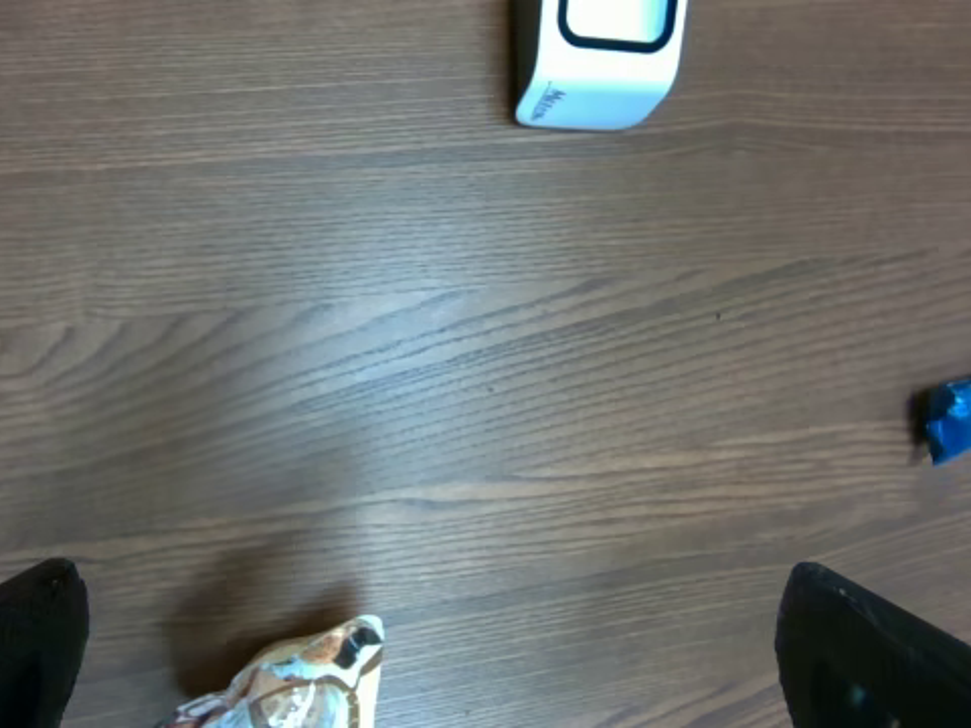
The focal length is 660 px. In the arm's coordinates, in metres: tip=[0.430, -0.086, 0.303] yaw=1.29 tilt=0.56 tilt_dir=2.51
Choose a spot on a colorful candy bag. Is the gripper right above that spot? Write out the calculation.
Colorful candy bag: pixel (306, 686)
Spot straight below the gripper: (314, 453)
Offset right in the picture ≈ -0.005 m
Offset up in the picture ≈ -0.117 m
Picture right, in the arm's axes = (cos(yaw), sin(yaw)) = (cos(1.29), sin(1.29)) = (0.277, 0.961)
Picture up, in the arm's axes = (-sin(yaw), cos(yaw)) = (-0.961, 0.277)
Move = offset right * picture right + offset up * picture up = -0.005 * (0.277, 0.961) + (-0.117) * (-0.961, 0.277) = (0.111, -0.037) m
Target = tip + move = (0.430, -0.086) + (0.111, -0.037) = (0.541, -0.123) m
Length of the move = sqrt(0.111^2 + (-0.037)^2) = 0.117 m
Lined up (within 0.02 m)? 0.117 >= 0.02, so no
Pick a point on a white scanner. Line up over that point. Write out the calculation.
White scanner: pixel (597, 47)
Spot straight below the gripper: (314, 453)
Offset right in the picture ≈ 0.153 m
Offset up in the picture ≈ 0.237 m
Picture right, in the arm's axes = (cos(yaw), sin(yaw)) = (cos(1.29), sin(1.29)) = (0.277, 0.961)
Picture up, in the arm's axes = (-sin(yaw), cos(yaw)) = (-0.961, 0.277)
Move = offset right * picture right + offset up * picture up = 0.153 * (0.277, 0.961) + 0.237 * (-0.961, 0.277) = (-0.185, 0.213) m
Target = tip + move = (0.430, -0.086) + (-0.185, 0.213) = (0.245, 0.127) m
Length of the move = sqrt((-0.185)^2 + 0.213^2) = 0.282 m
Lined up already (within 0.02 m)? 0.282 >= 0.02, so no
